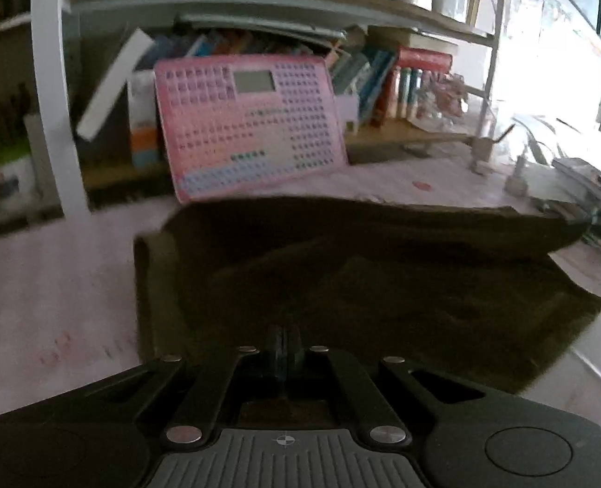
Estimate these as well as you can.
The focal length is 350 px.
Operator: I'd like the distance from the camera to the spot at x=145, y=48. [centimetres] Format: JSON
Robot: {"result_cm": 38.3}
Operator: What depth does the camera see the spot at x=414, y=122 at, in centimetres? Format: JSON
Robot: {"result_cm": 80.6}
Operator: What margin of depth does the spot at x=84, y=108 have over the spot at x=127, y=417, in centimetres? Format: JSON
Robot: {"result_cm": 33.3}
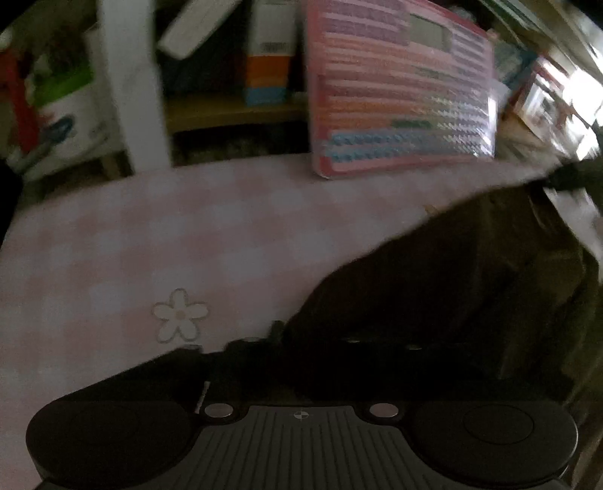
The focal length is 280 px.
Operator: I'd like the distance from the camera to the spot at x=180, y=344. [centimetres] Format: JSON
Robot: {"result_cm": 14.7}
Operator: What depth does the camera see the spot at x=219, y=107 at, in centimetres? Format: JSON
Robot: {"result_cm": 24.4}
Operator: What margin of depth does the spot at x=99, y=69 have over the spot at x=87, y=303, in centimetres? Format: JSON
Robot: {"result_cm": 3.5}
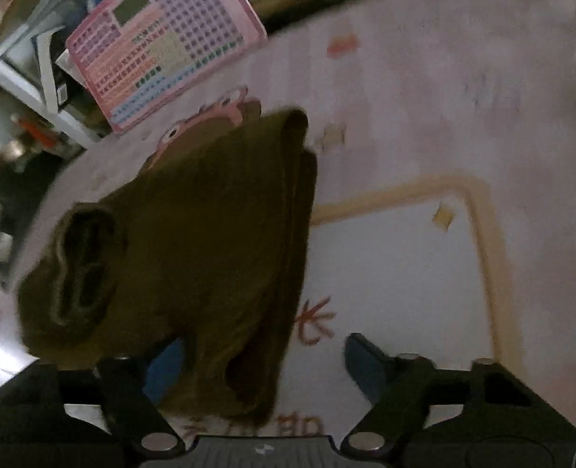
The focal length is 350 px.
Operator: I'd like the distance from the camera to the spot at x=117, y=46. [centimetres] Format: JSON
Robot: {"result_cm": 45.7}
Operator: What depth does the camera see the spot at x=39, y=181 at, in centimetres? Format: JSON
Robot: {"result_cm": 71.0}
Operator: What margin of depth does the spot at x=174, y=30 have over the spot at x=216, y=254, in centimetres? Format: JSON
Robot: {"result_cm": 21.0}
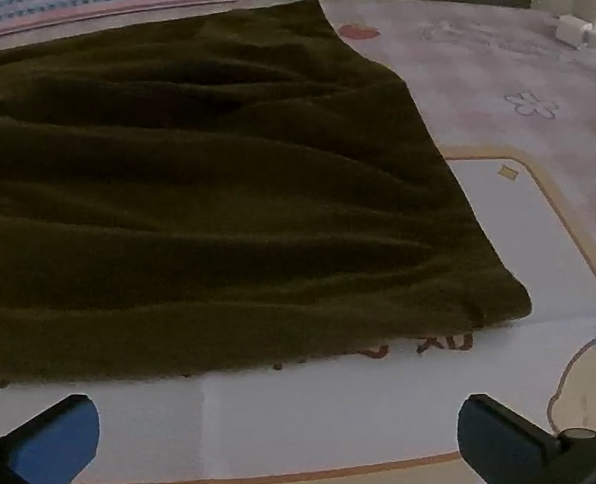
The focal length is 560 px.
Operator: I'd like the distance from the camera to the spot at x=425, y=243. [centimetres] Format: JSON
Robot: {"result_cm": 27.4}
Operator: What depth does the camera see the spot at x=125, y=168 at, in centimetres? Format: JSON
Robot: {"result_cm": 30.2}
